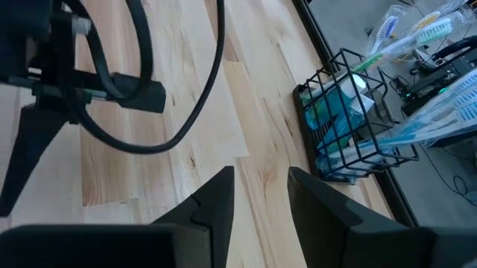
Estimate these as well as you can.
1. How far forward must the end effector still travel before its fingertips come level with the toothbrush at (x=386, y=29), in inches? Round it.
9
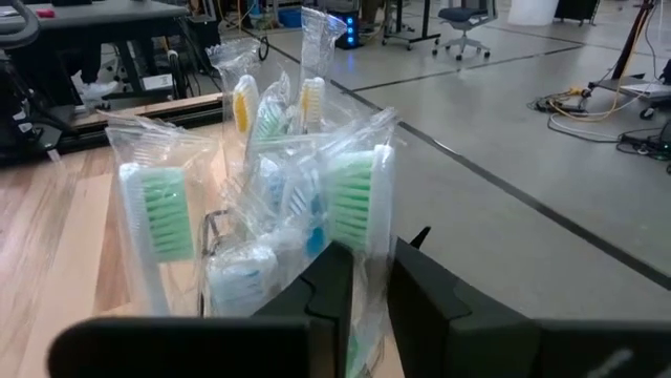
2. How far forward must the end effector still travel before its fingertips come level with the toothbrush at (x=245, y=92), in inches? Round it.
3
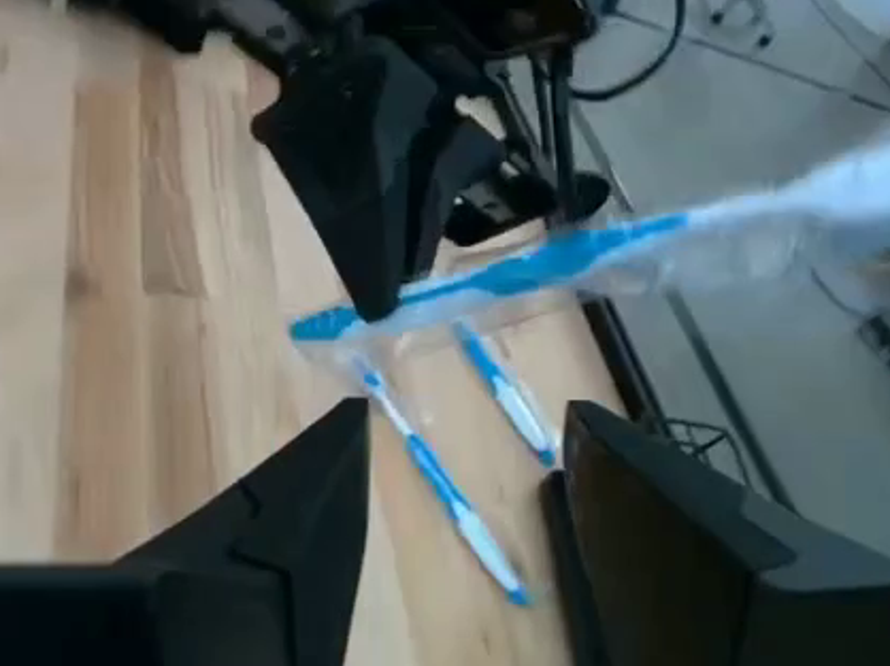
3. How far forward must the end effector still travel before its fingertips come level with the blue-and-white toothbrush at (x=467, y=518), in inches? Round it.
10
